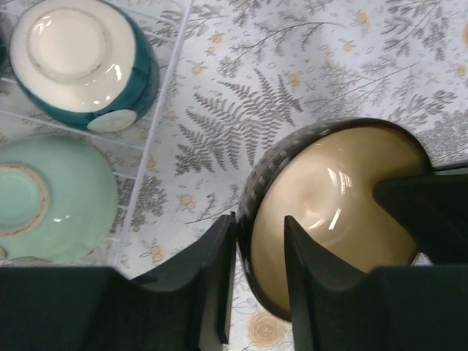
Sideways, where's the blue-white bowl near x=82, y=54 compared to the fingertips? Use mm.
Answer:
About 135 millimeters to the left.
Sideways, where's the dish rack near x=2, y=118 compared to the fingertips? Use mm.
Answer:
About 254 millimeters to the left.
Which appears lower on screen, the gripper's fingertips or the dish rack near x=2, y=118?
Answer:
In the picture, the gripper's fingertips appear lower than the dish rack near x=2, y=118.
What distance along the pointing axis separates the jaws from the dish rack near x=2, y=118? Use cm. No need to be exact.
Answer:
16 centimeters more.
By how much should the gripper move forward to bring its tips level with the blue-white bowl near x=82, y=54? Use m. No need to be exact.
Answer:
Roughly 0.14 meters ahead of the tips.
